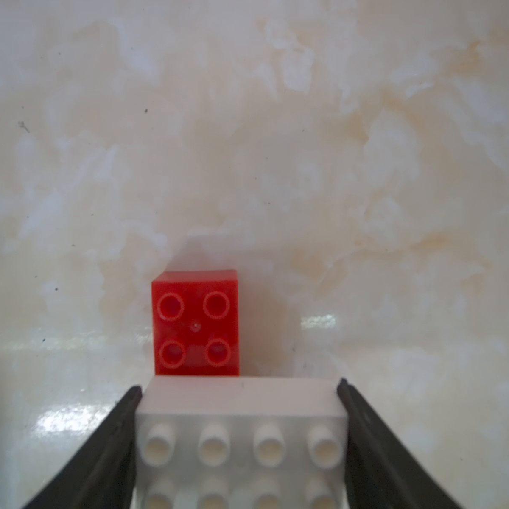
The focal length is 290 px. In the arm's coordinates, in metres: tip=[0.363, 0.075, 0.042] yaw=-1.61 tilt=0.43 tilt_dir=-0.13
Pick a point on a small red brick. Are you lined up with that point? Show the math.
Small red brick: at (195, 323)
Where the gripper would land: (242, 409)
Gap right in the picture ≈ -0.017 m
Gap up in the picture ≈ 0.024 m
Picture right, in the arm's axes = (cos(yaw), sin(yaw)) = (cos(-1.61), sin(-1.61)) = (-0.039, -0.999)
Picture up, in the arm's axes = (-sin(yaw), cos(yaw)) = (0.999, -0.039)
Move = gap right × picture right + gap up × picture up = -0.017 × (-0.039, -0.999) + 0.024 × (0.999, -0.039) = (0.025, 0.016) m
Target = tip + move = (0.363, 0.075) + (0.025, 0.016) = (0.388, 0.091) m
Distance to move = √(0.025² + 0.016²) = 0.030 m
Lined up (within 0.02 m)? 0.030 ≥ 0.02, so no
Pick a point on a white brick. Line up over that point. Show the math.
White brick: at (241, 435)
Where the gripper would land: (242, 409)
Gap right in the picture ≈ 0.000 m
Gap up in the picture ≈ 0.005 m, after correcting for the viewing angle (in raw pixels, the point is below the landing spot)
Picture right, in the arm's axes = (cos(yaw), sin(yaw)) = (cos(-1.61), sin(-1.61)) = (-0.039, -0.999)
Picture up, in the arm's axes = (-sin(yaw), cos(yaw)) = (0.999, -0.039)
Move = gap right × picture right + gap up × picture up = 0.000 × (-0.039, -0.999) + 0.005 × (0.999, -0.039) = (0.005, 0.000) m
Target = tip + move = (0.363, 0.075) + (0.005, 0.000) = (0.368, 0.075) m
Distance to move = √(0.005² + 0.000²) = 0.005 m
Lined up already (within 0.02 m)? 0.005 < 0.02, so yes
